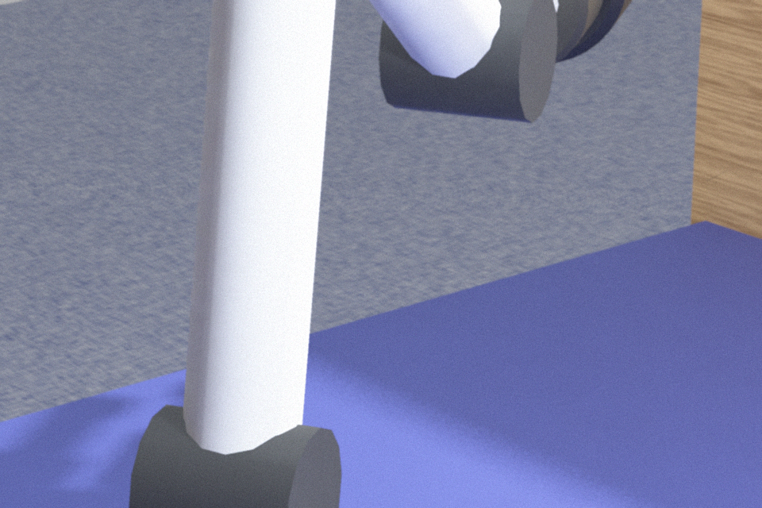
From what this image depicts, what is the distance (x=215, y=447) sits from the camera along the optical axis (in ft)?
3.042

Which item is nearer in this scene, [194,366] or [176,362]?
[194,366]

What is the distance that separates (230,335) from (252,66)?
0.092 m

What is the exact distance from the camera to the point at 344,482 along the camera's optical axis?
126.8cm

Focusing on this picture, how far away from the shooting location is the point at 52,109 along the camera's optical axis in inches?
204.43

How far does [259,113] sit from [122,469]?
0.408m

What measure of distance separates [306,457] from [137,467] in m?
0.059

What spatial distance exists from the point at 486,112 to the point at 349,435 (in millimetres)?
290

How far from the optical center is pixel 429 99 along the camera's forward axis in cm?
108.3

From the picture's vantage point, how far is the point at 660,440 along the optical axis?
132.0 centimetres

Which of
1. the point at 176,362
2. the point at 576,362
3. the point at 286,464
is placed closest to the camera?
the point at 286,464

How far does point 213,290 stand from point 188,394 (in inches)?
1.58

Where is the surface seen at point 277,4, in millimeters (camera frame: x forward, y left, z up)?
(905, 35, 84)

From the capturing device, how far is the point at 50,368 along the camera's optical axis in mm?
3908

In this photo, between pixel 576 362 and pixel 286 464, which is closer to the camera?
pixel 286 464

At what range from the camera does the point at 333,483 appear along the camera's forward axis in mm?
956

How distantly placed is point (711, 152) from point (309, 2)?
758 millimetres

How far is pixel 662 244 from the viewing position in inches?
63.19

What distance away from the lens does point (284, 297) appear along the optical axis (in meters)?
0.922

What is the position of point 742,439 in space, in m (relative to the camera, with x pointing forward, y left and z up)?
(1.324, -0.178, -0.091)

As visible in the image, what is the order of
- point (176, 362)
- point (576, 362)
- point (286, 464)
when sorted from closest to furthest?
point (286, 464)
point (576, 362)
point (176, 362)

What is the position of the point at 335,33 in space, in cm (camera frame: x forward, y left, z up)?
(577.7, 9.8, 47.3)

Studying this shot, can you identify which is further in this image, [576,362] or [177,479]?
[576,362]
